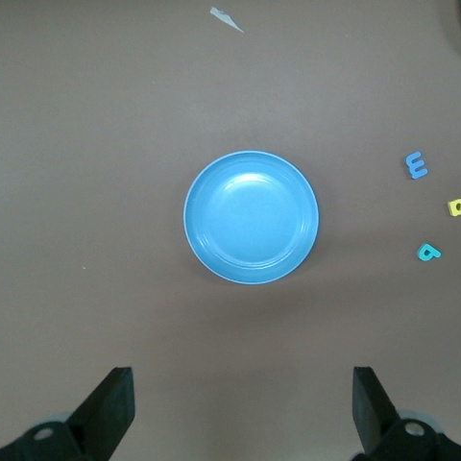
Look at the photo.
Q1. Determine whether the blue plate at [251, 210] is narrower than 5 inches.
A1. no

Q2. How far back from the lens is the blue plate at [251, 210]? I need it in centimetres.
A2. 56.5 centimetres.

